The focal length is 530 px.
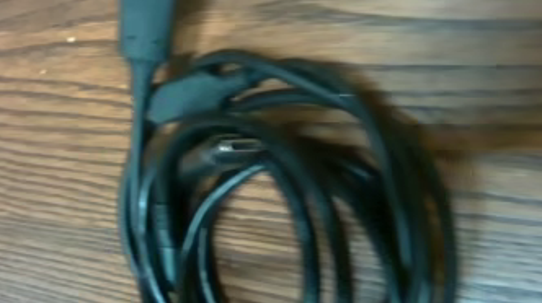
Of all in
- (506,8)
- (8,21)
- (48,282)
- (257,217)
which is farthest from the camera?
(48,282)

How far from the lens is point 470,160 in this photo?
0.128m

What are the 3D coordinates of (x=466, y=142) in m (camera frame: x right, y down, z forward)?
(0.047, -0.002, 0.128)

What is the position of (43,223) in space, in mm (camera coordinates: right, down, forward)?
(-91, 29, 211)

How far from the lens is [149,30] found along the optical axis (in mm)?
141

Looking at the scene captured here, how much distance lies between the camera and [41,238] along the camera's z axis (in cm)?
21.4

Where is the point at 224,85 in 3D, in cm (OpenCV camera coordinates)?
(-1.3, -1.8, 14.7)

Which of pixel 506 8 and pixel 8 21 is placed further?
pixel 8 21

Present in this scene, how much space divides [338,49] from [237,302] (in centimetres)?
8.8

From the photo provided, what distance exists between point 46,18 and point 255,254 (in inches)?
4.25

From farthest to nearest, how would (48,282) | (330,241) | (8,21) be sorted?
(48,282)
(8,21)
(330,241)

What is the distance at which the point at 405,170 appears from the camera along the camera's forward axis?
0.430 feet

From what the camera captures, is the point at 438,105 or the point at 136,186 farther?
the point at 136,186

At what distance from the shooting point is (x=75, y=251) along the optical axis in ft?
0.676

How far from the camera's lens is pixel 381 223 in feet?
0.451

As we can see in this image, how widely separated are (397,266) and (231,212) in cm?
5.6

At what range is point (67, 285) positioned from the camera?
0.213 metres

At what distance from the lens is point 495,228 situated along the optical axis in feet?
0.422

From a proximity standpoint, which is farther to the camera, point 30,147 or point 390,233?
point 30,147

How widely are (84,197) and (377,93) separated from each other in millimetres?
119

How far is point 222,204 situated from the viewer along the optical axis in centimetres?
16.6

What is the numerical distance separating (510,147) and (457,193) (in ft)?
0.055

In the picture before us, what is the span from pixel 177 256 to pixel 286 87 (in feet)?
0.208
